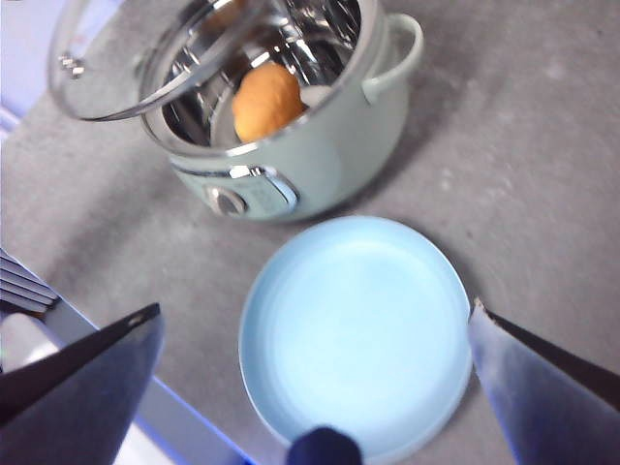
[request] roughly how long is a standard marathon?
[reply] About 42.2 km
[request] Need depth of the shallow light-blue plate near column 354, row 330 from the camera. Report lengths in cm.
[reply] About 38.0 centimetres.
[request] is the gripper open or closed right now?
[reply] The gripper is open.
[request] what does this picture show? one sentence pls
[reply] A wrist or gripper camera view of a light-blue plate on a grey surface, next to a pale green pot with a clear lid tilted over it and an orange-brown item inside.
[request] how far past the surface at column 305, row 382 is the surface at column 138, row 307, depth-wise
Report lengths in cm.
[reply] About 11.1 centimetres.
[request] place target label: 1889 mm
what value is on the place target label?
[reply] The place target label is 1889 mm.
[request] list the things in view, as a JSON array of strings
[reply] ["light-blue plate", "pale green pot", "clear lid", "orange-brown rounded item in the pot", "gripper fingers", "grey surface"]
